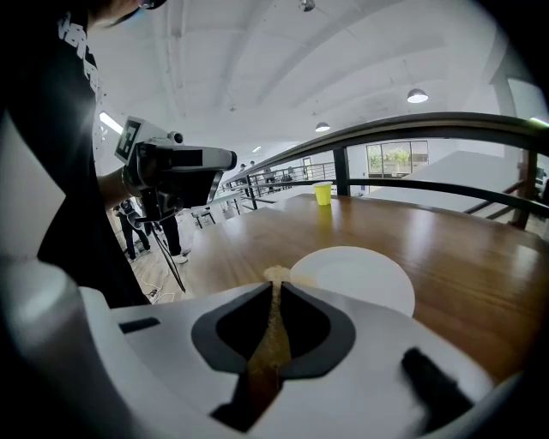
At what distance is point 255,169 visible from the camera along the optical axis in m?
1.375

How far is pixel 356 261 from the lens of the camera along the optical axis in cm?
16.7

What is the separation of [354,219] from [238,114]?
198.03 inches

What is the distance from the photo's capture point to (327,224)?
0.320 meters

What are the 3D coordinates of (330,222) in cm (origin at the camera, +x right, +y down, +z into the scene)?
(13.9, 0.8, 32.4)

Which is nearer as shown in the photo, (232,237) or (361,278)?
(361,278)

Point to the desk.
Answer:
[445, 249]

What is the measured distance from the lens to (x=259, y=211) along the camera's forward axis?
0.586 m

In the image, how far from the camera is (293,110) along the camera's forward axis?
399.5 centimetres

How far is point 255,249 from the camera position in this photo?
28.1cm

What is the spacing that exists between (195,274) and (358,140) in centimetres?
69.9

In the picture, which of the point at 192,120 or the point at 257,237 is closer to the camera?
the point at 257,237

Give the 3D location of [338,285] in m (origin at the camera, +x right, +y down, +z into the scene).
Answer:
(0.076, 0.082, 0.142)

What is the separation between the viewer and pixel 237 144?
14.136ft

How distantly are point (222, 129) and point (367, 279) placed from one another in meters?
5.175

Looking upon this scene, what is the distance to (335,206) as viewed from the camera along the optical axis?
1.431 feet

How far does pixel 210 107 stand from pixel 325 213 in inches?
195.09

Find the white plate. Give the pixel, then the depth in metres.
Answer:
(353,279), 0.143 metres

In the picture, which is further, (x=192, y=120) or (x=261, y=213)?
(x=192, y=120)
